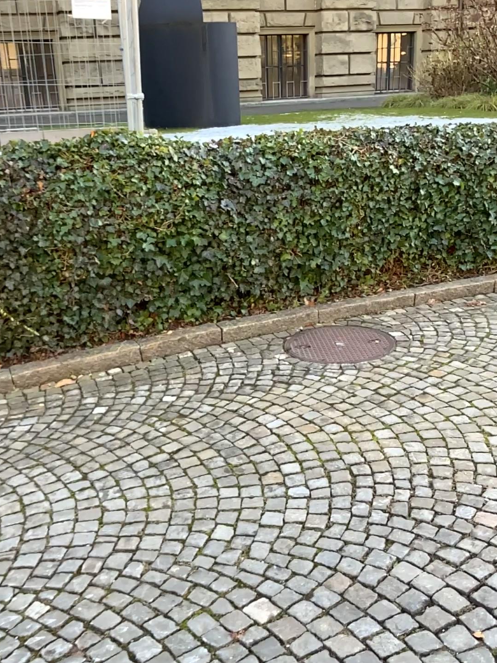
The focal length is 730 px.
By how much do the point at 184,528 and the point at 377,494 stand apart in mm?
838

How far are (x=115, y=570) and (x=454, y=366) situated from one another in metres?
2.52

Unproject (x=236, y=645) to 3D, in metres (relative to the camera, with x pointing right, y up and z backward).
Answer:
(-0.04, -1.01, -2.32)

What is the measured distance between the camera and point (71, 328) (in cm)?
491

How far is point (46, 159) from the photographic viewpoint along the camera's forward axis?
4797 millimetres

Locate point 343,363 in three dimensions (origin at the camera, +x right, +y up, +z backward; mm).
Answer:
(591, -199, -4560)

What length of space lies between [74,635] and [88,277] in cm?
287

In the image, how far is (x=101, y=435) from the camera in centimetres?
388

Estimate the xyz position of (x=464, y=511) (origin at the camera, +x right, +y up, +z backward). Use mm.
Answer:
(875, -731, -2949)

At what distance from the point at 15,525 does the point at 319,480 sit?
4.39 feet

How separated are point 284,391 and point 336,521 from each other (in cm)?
136

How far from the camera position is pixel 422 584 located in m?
2.55

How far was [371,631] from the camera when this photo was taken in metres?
2.34

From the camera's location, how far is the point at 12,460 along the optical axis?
371cm

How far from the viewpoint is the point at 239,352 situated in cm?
485

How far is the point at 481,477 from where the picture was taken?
320 centimetres

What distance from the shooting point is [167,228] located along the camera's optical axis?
5.00 meters
